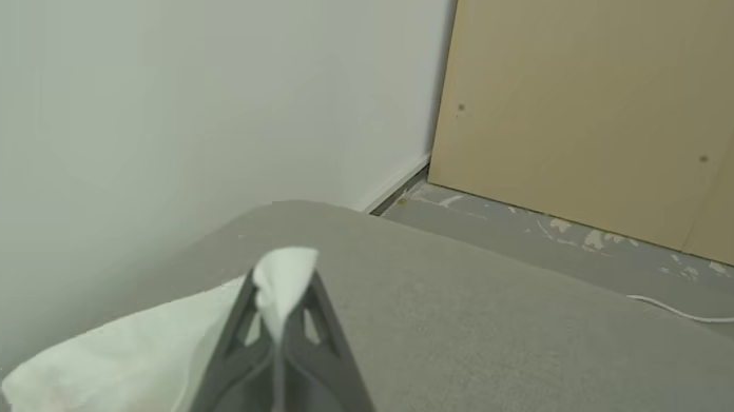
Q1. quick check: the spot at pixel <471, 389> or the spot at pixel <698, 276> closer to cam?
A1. the spot at pixel <471, 389>

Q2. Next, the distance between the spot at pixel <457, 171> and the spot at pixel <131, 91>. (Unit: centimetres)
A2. approximately 96.3 cm

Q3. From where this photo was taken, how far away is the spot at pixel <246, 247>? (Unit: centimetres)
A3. approximately 46.1 cm

